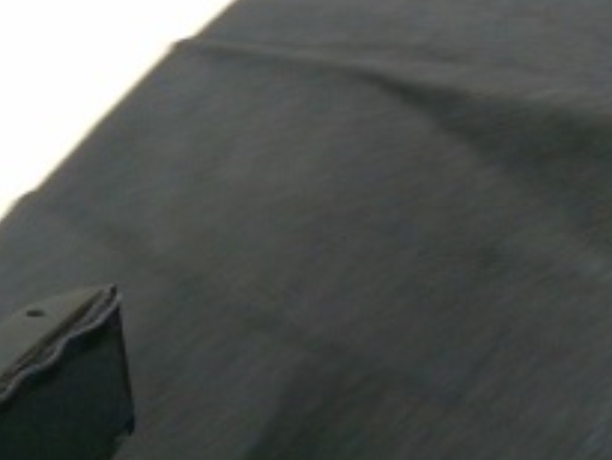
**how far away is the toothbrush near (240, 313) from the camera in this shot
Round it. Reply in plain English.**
I can't find the toothbrush in this picture.

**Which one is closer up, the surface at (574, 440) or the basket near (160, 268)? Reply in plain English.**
No basket in view, so I can't say.

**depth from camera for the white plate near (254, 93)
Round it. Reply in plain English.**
This image doesn't seem to have a white plate in it.

